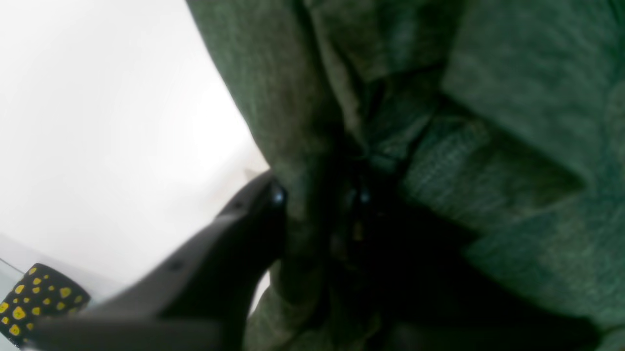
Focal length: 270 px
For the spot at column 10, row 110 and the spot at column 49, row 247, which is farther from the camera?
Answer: spot at column 49, row 247
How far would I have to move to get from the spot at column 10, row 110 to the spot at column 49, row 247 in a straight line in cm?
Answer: 13.8
